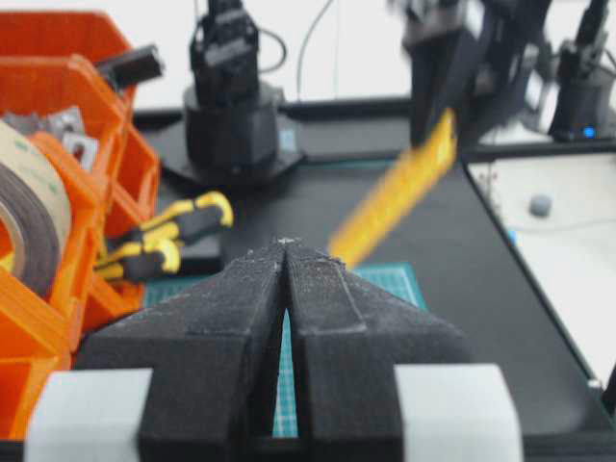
farther one between the spot at pixel [181, 288] and the spot at pixel [245, 120]: spot at pixel [245, 120]
the spot at pixel [328, 174] depth (cm): 84.4
depth difference (the spot at pixel [440, 222] farther than the spot at pixel [169, 395]) (cm): 69.1
the spot at pixel [224, 160] observed depth (cm): 81.8
the spot at pixel [474, 218] observed depth (cm): 76.7
line length the spot at pixel [169, 395] to the spot at pixel [245, 120] (cm): 74.4
